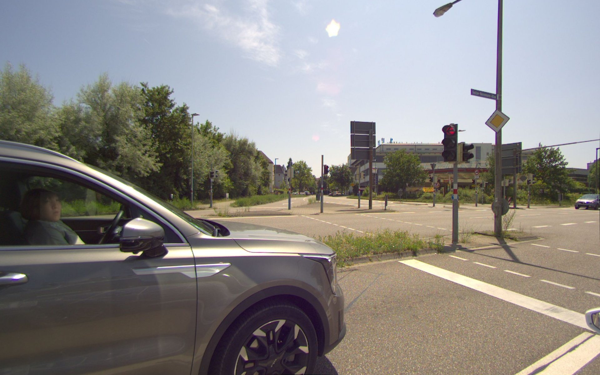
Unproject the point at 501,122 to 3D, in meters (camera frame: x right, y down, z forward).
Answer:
(6.95, -2.25, 10.72)

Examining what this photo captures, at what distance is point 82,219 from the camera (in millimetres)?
2841

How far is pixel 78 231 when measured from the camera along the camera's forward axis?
286 centimetres

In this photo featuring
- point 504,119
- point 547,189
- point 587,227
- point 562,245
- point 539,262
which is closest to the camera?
point 539,262

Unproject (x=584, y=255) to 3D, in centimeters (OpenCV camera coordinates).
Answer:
(681, 152, 743)

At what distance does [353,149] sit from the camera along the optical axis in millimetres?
24484

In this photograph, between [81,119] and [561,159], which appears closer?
[81,119]

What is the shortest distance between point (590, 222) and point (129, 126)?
2838 centimetres

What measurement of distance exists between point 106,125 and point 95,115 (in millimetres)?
1006

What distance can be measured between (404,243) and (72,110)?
2225 centimetres

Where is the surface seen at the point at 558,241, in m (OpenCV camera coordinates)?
(7.79, 1.52, 9.36)

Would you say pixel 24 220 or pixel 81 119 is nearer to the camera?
pixel 24 220

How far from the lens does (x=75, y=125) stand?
2075 centimetres

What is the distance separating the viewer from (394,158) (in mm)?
59003

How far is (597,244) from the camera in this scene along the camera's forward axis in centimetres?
899

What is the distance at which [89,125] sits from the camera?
20160 millimetres

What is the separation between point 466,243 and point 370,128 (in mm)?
17095

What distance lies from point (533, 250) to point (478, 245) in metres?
1.26

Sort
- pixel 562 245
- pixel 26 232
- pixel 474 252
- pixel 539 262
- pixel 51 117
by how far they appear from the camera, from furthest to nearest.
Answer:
pixel 51 117 > pixel 562 245 > pixel 474 252 > pixel 539 262 > pixel 26 232

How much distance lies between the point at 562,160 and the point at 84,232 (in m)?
64.4

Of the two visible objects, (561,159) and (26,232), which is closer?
(26,232)

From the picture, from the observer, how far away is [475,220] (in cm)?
1497

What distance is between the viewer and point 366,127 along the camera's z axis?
24.7 m
